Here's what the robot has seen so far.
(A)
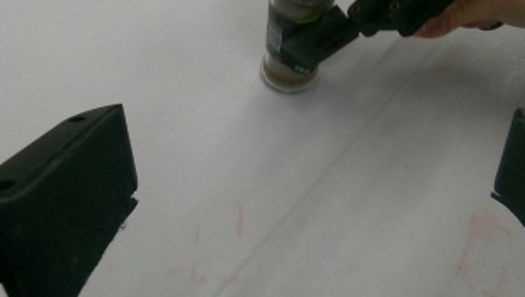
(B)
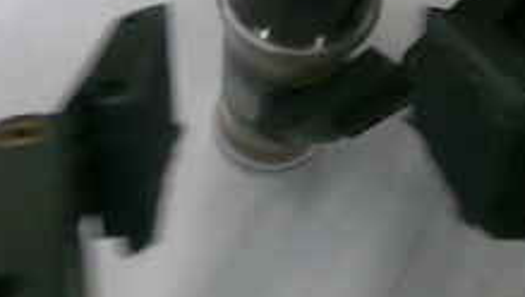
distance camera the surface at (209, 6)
About 8.7 in.
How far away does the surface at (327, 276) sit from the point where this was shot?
Roughly 7.0 in.
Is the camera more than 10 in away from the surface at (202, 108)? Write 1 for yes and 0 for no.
0
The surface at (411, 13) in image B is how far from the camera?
9.0 in.
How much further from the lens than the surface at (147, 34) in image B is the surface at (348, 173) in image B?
3.9 in farther.
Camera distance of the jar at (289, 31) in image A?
Maybe 8.1 in.
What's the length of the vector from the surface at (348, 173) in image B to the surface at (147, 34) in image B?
It's about 4.6 in.
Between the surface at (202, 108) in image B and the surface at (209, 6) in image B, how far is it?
It comes to 2.0 in.
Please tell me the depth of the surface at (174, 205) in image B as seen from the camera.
I'd say 7.3 in.
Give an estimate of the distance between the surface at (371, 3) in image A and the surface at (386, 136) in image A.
It comes to 3.6 in.
